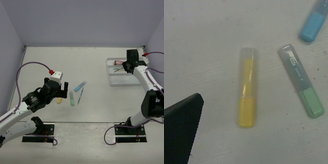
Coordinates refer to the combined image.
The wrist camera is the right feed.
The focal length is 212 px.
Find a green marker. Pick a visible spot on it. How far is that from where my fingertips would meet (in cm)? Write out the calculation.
Where the fingertips would meet: pixel (263, 108), depth ~ 14.8 cm
Green marker: pixel (301, 81), depth ~ 31.6 cm
Forward = object depth - fingertip depth = 31.6 - 14.8 = 16.8 cm
Right of the fingertips ~ 4.7 cm
Down from the fingertips ~ -1.3 cm
Straight-line distance = sqrt(forward**2 + right**2 + down**2) = sqrt(16.8**2 + 4.7**2 + (-1.3)**2) = 17.5 cm
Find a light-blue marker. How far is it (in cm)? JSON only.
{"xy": [320, 8], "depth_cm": 32.5}
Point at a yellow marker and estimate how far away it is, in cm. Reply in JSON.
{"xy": [247, 87], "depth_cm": 31.5}
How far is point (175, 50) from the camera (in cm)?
32.6
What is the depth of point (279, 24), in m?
0.34
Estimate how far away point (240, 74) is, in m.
0.33
